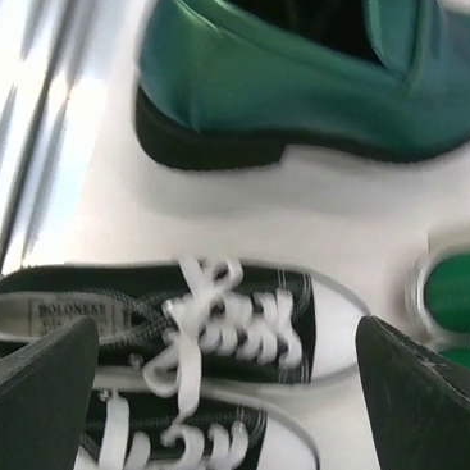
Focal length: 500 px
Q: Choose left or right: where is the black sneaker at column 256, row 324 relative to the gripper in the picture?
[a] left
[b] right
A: [b]
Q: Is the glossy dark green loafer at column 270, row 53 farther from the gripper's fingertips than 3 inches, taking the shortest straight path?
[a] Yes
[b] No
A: [a]
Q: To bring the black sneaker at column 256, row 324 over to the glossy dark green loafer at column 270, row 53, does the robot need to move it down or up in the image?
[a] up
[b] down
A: [a]
